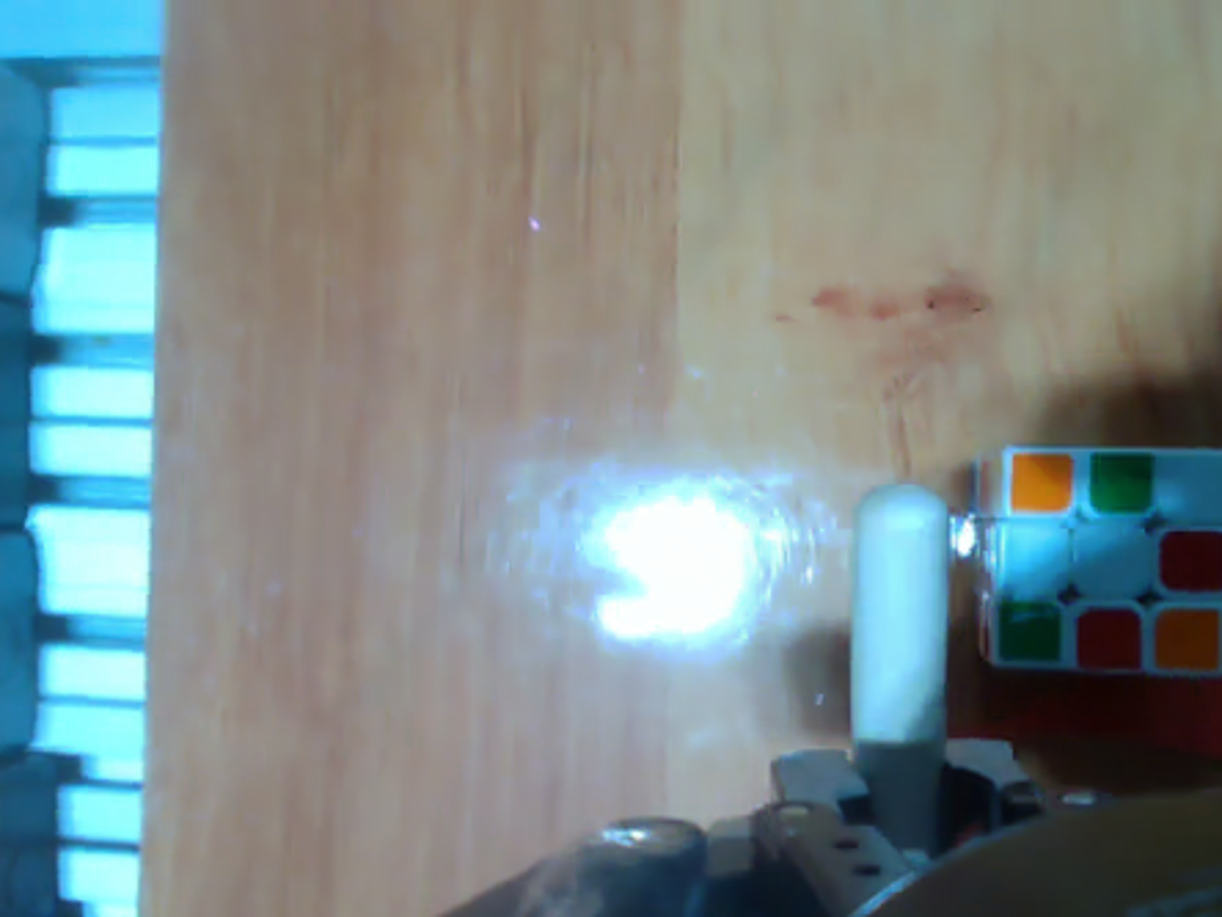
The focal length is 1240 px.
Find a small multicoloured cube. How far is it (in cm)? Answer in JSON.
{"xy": [1105, 519], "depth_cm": 30.3}
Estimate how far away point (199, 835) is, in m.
0.390
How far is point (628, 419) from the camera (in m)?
0.376
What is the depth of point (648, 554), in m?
0.374
